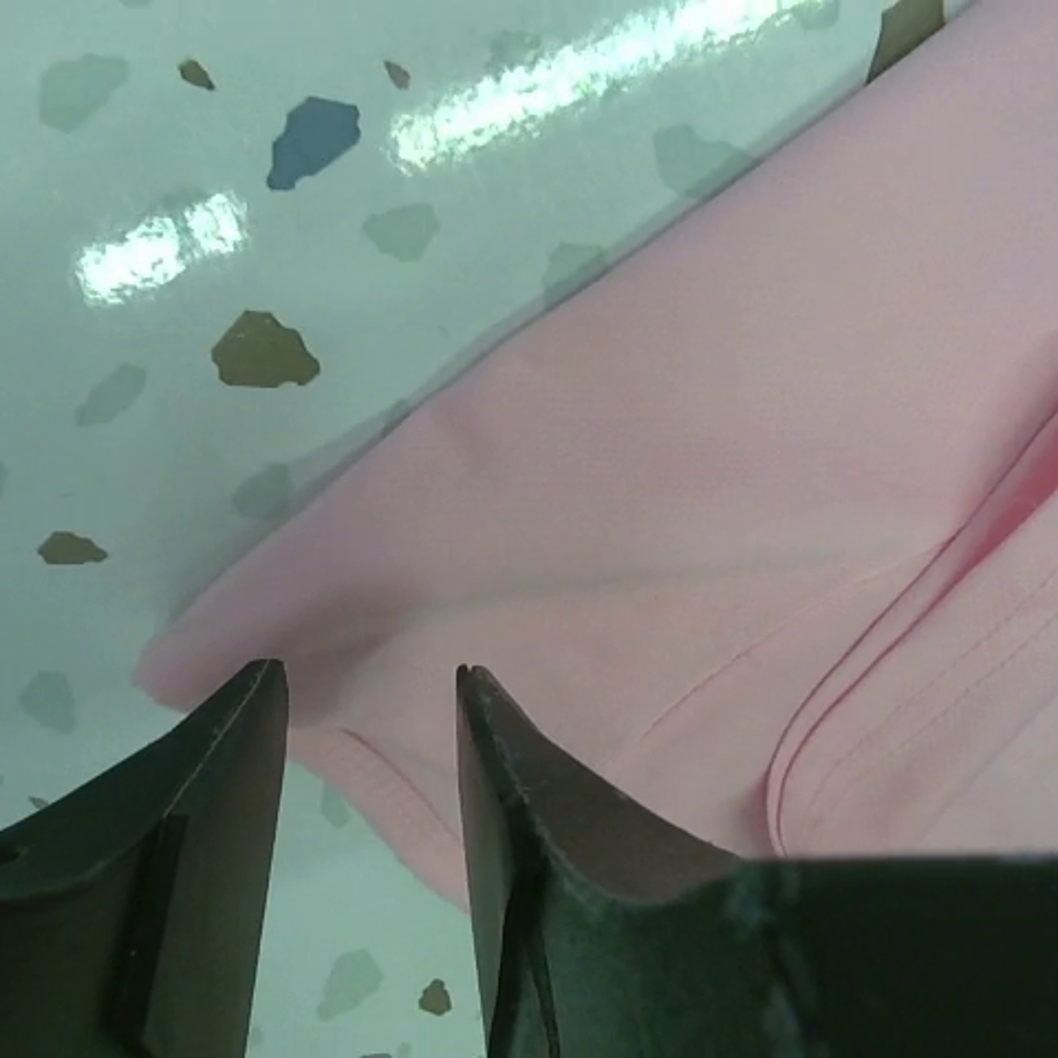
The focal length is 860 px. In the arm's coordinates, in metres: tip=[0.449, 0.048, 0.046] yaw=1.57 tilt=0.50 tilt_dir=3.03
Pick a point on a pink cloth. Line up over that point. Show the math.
Pink cloth: at (741, 512)
Where the gripper would land: (365, 602)
Gap right in the image ≈ 0.082 m
Gap up in the image ≈ 0.016 m
Image right, in the arm's axes = (cos(yaw), sin(yaw)) = (cos(1.57), sin(1.57)) = (0.001, 1.000)
Image up, in the arm's axes = (-sin(yaw), cos(yaw)) = (-1.000, 0.001)
Move = gap right · image right + gap up · image up = 0.082 · (0.001, 1.000) + 0.016 · (-1.000, 0.001) = (-0.016, 0.082) m
New position = tip + move = (0.449, 0.048) + (-0.016, 0.082) = (0.433, 0.130) m
Length of the move = √((-0.016)² + 0.082²) = 0.084 m
Lined up before moving (within 0.02 m)? 0.084 ≥ 0.02, so no
